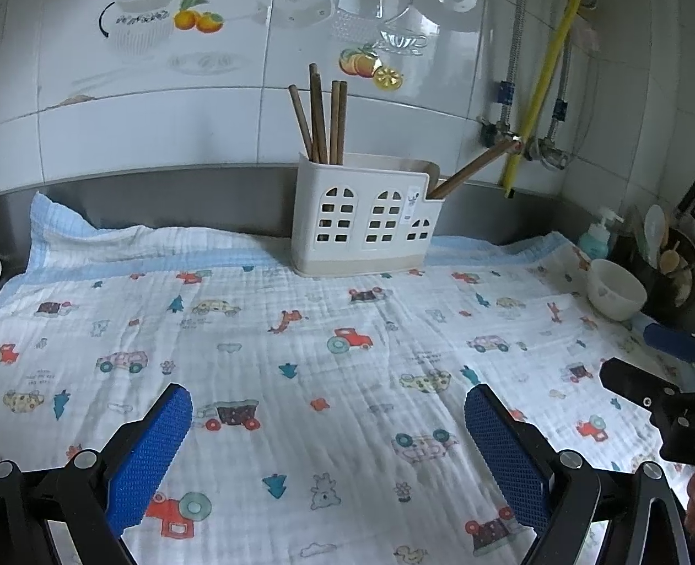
If you measured straight from the spot at pixel [402, 10] to the spot at pixel [196, 342] with a ruler, what would you get? Measure in inches.
Answer:
approximately 19.8 inches
How far does the spot at pixel [402, 10] lie from the point of view of this shot? Measure in inches.
Answer:
approximately 14.4 inches
How far back from the spot at pixel [99, 351] is the spot at pixel [180, 43] along the optical axis? Measure in inches.
Answer:
approximately 2.3 inches
